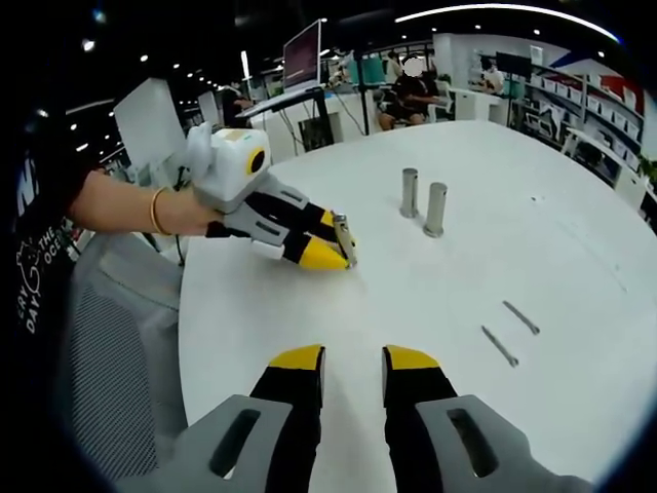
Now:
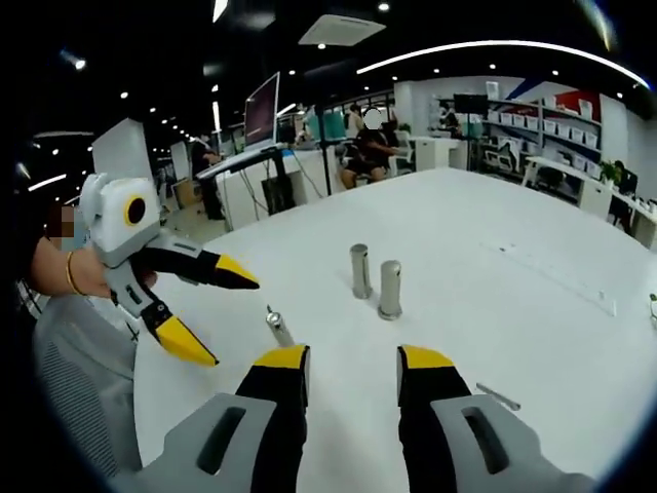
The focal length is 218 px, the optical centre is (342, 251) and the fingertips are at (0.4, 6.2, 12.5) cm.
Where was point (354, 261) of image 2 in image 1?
[405, 182]
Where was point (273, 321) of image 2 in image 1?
[338, 221]
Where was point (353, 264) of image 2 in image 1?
[404, 185]
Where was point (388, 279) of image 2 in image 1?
[435, 199]
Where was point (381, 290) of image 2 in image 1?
[428, 209]
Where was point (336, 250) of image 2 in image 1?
[383, 181]
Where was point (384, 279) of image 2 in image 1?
[431, 198]
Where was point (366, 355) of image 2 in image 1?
[411, 270]
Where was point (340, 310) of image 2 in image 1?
[390, 226]
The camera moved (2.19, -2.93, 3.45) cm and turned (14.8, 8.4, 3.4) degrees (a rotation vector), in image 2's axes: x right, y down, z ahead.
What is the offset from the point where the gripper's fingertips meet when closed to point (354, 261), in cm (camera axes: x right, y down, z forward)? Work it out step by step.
Match in image 1: (405, 182)
Lens distortion: too large to triangulate
Estimated depth ≈ 23.8 cm
Right of the camera = (x - centre x) × depth / focal length = (354 - 342) × 23.8 / 218 = 1.3 cm
Down from the camera = (y - centre y) × depth / focal length = (261 - 251) × 23.8 / 218 = 1.1 cm
From the fingertips = (right, down, depth) - fingertips = (1.3, 1.1, 23.8) - (0.4, 6.2, 12.5) = (0.9, -5.1, 11.3) cm
Would closing now pinch that exact spot? no
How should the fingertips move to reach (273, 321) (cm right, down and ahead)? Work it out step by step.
Match in image 1: (338, 221)
Lens distortion: too large to triangulate
Estimated depth ≈ 15.7 cm
Right of the camera ≈ -5.3 cm
Down from the camera ≈ 5.5 cm
From the fingertips = (right, down, depth) - fingertips = (-5.3, 5.5, 15.7) - (0.4, 6.2, 12.5) = (-5.7, -0.7, 3.2) cm
Would closing now pinch that exact spot? no
